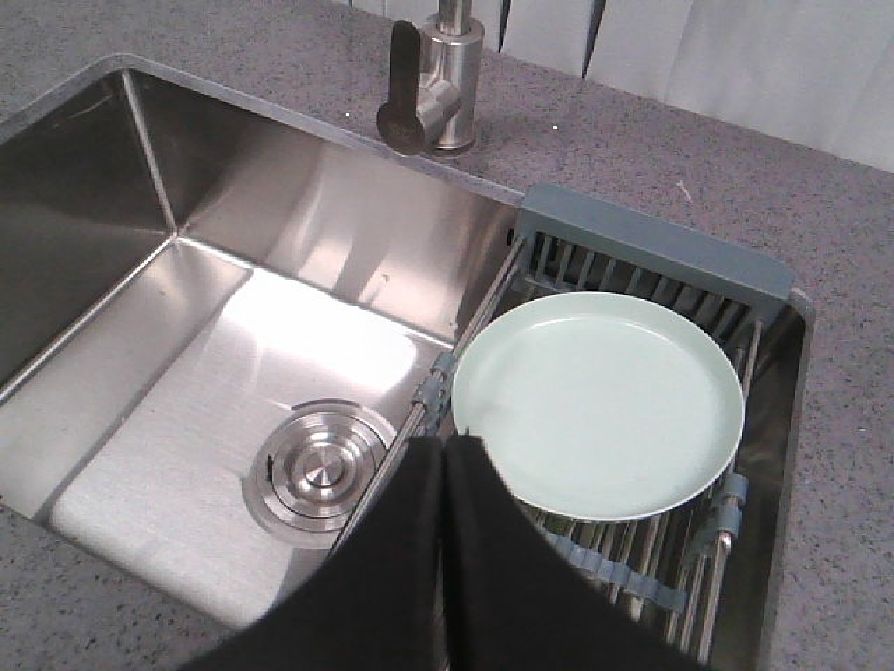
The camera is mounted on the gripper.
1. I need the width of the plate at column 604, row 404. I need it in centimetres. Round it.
Around 18 centimetres
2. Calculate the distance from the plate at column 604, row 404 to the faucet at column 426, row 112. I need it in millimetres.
Around 232 millimetres
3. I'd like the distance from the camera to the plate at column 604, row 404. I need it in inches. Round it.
Around 18 inches
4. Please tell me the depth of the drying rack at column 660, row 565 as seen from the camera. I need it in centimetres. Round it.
Around 42 centimetres
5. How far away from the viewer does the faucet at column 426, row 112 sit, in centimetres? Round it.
Around 47 centimetres
